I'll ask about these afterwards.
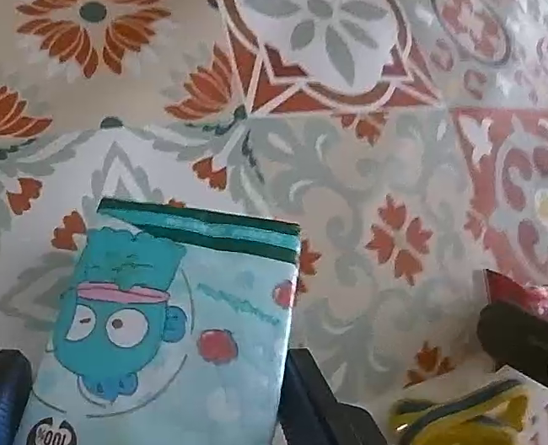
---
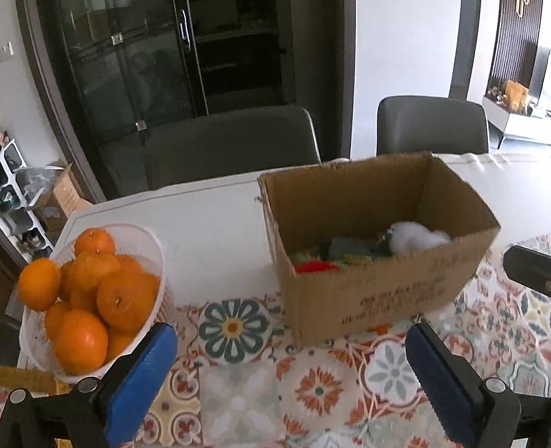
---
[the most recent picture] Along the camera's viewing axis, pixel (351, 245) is 37 cm out.
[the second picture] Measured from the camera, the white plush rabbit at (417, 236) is 30 cm away.
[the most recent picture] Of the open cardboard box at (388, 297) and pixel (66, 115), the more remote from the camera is pixel (66, 115).
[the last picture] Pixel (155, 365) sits 9 cm from the camera.
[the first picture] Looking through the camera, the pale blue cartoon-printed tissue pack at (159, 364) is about 10 cm away.
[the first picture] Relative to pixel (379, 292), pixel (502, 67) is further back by 6 cm.
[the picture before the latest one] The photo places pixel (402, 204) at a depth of 19 cm.
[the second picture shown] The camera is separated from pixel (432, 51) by 113 cm.
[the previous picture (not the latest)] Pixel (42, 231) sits 14 cm from the camera.
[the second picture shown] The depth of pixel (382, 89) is 129 cm.
